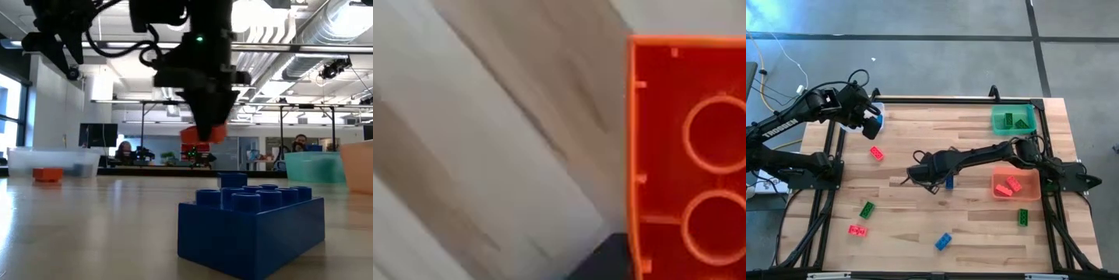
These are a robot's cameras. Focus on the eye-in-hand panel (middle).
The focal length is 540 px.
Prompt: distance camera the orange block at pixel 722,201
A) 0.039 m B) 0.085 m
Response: B

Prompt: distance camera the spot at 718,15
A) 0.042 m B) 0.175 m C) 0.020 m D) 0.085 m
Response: B

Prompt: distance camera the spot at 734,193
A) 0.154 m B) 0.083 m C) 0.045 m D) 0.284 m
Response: B

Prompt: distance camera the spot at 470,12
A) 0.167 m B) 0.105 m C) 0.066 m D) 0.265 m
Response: A

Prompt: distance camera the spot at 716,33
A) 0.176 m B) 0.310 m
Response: A

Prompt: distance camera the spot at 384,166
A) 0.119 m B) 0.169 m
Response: B

